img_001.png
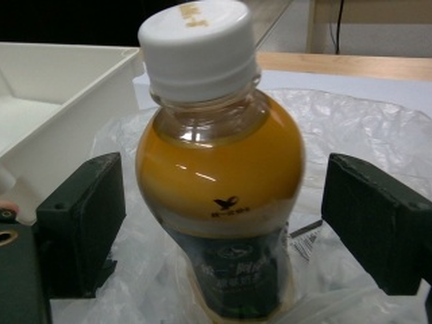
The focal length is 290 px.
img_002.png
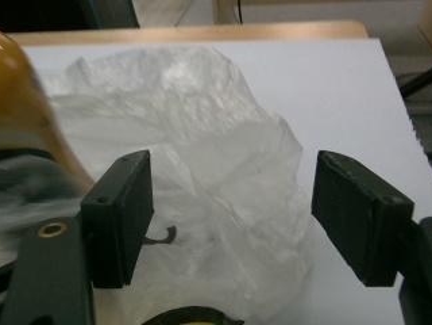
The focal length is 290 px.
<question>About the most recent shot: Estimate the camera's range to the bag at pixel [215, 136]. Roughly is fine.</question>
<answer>23 centimetres</answer>
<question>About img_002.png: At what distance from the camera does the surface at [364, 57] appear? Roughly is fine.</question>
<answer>31 centimetres</answer>
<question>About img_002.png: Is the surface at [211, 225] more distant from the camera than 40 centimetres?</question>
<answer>no</answer>
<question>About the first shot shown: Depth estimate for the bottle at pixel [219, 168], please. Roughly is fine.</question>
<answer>8 centimetres</answer>
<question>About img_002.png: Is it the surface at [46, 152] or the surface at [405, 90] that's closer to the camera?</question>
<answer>the surface at [46, 152]</answer>
